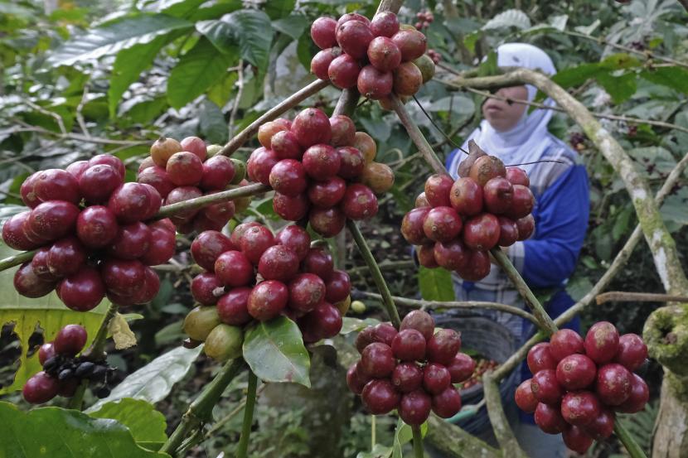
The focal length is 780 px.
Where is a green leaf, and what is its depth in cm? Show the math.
Location: (117, 37)
Opposite edges: (47, 60), (190, 22)
Apparent span = sqrt((190 - 47)^2 + (60 - 22)^2) = 148 px
Actual span ≈ 15.0 cm
Distance from the camera = focal length * actual span / apparent span = 780 * 15.0 / 148 = 79.1 cm
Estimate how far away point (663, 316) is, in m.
0.527
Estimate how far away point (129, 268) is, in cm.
41.0
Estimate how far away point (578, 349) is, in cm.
44.4
